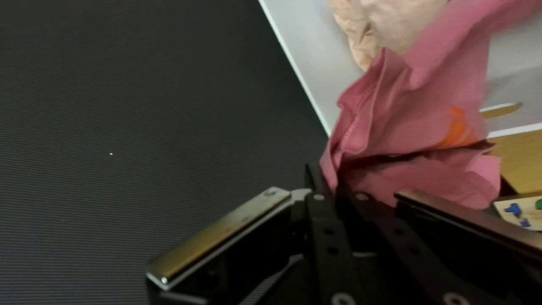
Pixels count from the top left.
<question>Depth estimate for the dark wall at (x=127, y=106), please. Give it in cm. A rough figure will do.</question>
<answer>The camera is separated from the dark wall at (x=127, y=106) by 41 cm.</answer>
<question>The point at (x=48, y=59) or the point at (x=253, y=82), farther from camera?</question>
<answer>Comparing how far the point at (x=48, y=59) and the point at (x=253, y=82) are from the camera, the farther is the point at (x=253, y=82).</answer>
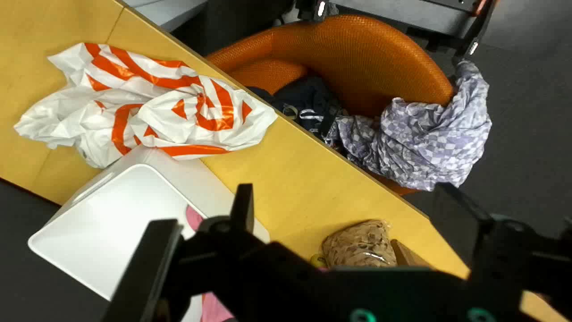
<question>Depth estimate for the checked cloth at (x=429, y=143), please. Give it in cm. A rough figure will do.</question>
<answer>The camera is separated from the checked cloth at (x=429, y=143) by 65 cm.</answer>
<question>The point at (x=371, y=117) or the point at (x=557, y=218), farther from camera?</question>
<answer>Comparing how far the point at (x=371, y=117) and the point at (x=557, y=218) are from the camera, the farther is the point at (x=557, y=218).</answer>
